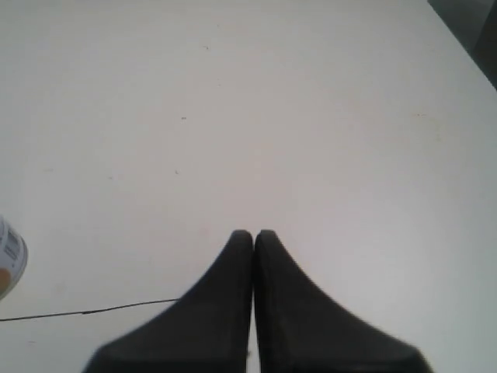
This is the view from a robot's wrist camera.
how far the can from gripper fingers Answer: 18.7 cm.
